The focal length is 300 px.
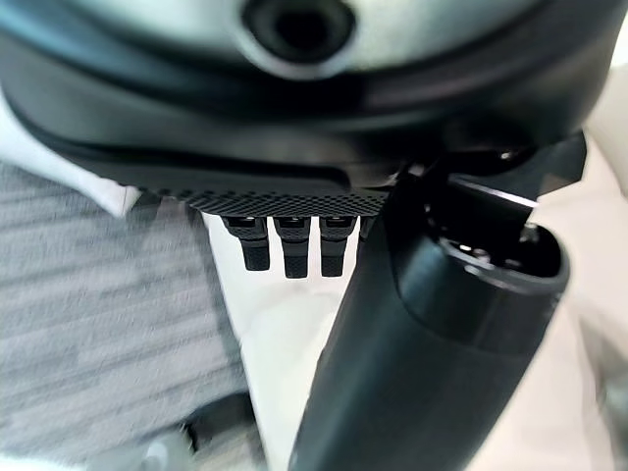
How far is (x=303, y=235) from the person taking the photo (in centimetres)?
14.2

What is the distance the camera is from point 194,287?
2.413 ft

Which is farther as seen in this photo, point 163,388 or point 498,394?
point 163,388

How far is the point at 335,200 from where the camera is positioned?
0.083 metres

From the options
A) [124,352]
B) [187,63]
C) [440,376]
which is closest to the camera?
[187,63]

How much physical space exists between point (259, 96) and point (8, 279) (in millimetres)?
917

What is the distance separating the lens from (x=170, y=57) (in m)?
0.046

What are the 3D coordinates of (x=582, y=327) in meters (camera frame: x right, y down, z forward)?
(0.300, 0.095, 0.351)

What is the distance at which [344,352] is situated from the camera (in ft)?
0.272

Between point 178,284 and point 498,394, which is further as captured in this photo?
point 178,284

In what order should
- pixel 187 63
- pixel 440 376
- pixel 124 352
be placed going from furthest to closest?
pixel 124 352
pixel 440 376
pixel 187 63

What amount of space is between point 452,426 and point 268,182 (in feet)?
0.234

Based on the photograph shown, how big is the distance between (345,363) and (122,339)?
770 mm

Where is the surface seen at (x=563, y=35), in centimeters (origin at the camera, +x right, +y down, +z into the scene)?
(3.6, -3.2, 4.4)

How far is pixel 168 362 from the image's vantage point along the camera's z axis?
0.678 m

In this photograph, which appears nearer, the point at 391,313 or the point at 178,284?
the point at 391,313

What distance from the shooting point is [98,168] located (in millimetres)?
64

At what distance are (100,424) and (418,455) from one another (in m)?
0.792

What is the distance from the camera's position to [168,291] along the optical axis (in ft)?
2.355

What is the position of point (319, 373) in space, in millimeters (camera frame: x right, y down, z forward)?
(-3, 40, 94)

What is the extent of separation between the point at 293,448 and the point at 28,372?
31.42 inches

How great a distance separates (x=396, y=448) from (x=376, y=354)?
0.025 metres

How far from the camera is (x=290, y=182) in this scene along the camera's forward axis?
0.066 m
